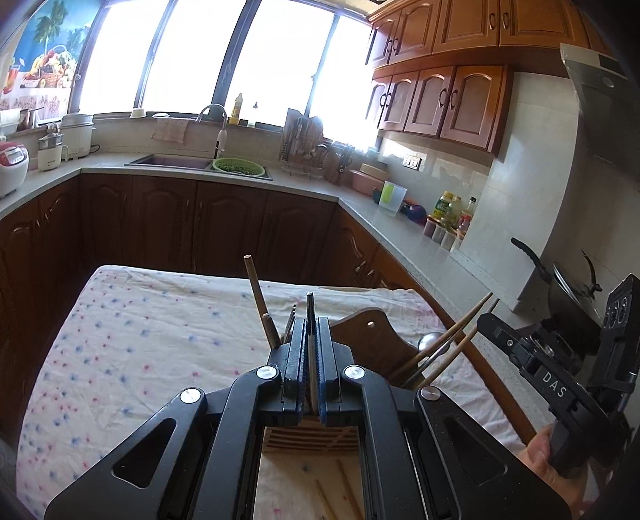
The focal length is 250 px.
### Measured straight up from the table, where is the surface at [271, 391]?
22.1 cm.

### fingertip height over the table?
20.4 cm.

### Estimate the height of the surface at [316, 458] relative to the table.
0.0 cm.

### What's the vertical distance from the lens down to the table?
29.5 cm.

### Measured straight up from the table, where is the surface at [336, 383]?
22.9 cm.

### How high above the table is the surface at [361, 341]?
14.8 cm.

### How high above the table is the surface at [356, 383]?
23.2 cm.

